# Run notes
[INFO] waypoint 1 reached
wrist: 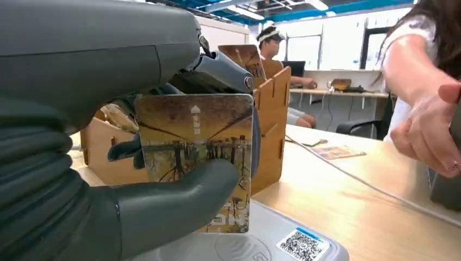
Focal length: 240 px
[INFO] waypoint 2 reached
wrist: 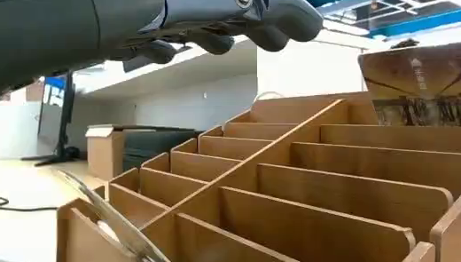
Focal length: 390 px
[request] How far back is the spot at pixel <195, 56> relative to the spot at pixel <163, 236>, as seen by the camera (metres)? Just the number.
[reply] 0.442
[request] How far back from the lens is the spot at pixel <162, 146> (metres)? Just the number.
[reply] 0.667
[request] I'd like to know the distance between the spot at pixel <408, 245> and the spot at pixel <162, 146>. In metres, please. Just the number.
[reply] 0.585
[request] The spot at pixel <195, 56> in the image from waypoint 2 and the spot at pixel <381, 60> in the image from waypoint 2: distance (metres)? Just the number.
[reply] 0.460
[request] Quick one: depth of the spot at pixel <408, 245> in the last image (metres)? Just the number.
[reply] 0.107
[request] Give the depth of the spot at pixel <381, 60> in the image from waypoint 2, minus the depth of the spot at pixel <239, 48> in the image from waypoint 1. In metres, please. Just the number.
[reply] -0.068
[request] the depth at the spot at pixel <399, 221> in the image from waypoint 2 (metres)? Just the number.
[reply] 0.133
